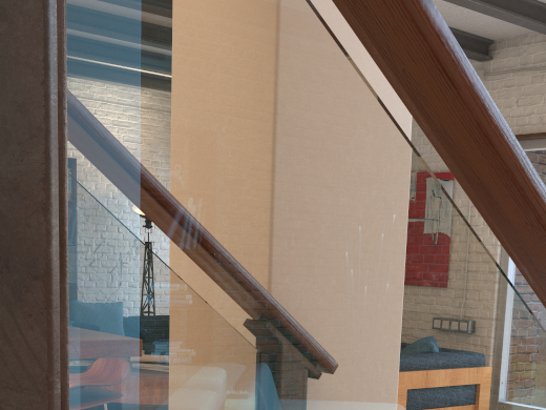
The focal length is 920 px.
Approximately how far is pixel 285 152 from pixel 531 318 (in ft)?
1.55

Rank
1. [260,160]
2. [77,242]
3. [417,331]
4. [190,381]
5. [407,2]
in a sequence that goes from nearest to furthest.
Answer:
[77,242], [190,381], [260,160], [407,2], [417,331]

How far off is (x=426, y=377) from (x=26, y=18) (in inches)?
24.0

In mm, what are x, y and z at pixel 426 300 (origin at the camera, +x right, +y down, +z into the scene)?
(187, 112, 1117)

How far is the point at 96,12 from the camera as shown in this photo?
2.85ft

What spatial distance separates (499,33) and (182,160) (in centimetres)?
676

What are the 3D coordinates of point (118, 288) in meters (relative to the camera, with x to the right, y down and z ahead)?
(-0.14, 0.08, 0.87)

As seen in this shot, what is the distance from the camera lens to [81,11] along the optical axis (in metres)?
0.86

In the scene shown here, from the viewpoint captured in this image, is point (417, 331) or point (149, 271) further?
point (417, 331)

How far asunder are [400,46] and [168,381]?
1.54 feet

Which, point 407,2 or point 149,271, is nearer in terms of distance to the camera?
point 149,271

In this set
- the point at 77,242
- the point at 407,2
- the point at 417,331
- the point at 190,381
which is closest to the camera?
the point at 77,242

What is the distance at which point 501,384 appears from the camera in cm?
121

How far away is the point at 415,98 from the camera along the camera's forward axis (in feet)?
3.79

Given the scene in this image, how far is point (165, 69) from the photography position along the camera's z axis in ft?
2.97

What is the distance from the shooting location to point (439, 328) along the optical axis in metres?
1.13

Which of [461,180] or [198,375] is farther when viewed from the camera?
[461,180]

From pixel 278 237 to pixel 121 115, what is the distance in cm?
21

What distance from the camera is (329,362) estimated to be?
1.02 metres

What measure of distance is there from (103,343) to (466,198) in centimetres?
698

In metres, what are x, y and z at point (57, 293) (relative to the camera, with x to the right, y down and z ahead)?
(-0.18, 0.07, 0.79)

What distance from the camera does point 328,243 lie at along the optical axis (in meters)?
1.02

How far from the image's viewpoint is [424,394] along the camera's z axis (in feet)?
3.65
